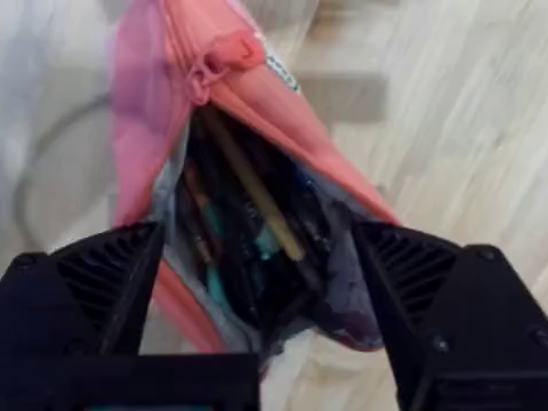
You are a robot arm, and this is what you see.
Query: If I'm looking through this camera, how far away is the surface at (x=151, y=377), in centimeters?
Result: 9.3 centimeters.
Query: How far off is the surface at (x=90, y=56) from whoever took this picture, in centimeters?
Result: 24.1 centimeters.
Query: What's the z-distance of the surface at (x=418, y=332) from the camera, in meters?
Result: 0.115 meters.
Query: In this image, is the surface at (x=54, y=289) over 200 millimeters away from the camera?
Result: No.
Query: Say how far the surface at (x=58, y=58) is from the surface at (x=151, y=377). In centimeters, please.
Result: 21.7 centimeters.
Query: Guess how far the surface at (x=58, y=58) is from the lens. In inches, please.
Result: 9.4 inches.
